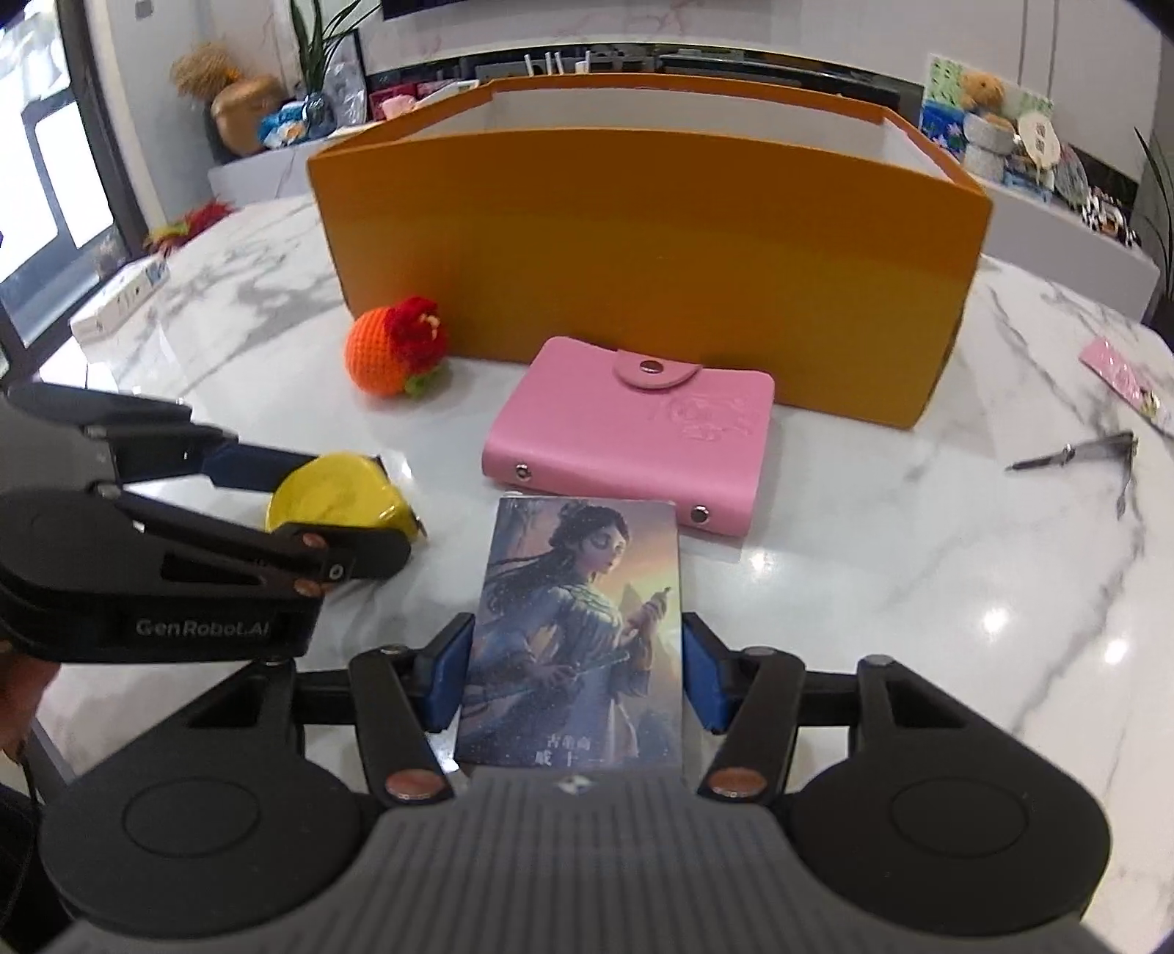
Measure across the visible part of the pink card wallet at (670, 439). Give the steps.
Real span ~ 10.1 cm
Endpoints: (503, 405), (763, 458)
Span in the image = sqrt((763 - 503)**2 + (458 - 405)**2) = 265 px
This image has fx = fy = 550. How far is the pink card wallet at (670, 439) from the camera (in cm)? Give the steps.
Depth = focal length * real span / span in the image = 550 * 10.1 / 265 = 21.0 cm
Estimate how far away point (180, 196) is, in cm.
173.1
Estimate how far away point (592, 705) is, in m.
0.117
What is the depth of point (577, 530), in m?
0.149
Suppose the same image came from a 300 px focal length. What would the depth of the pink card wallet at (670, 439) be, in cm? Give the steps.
Depth = focal length * real span / span in the image = 300 * 10.1 / 265 = 11.4 cm
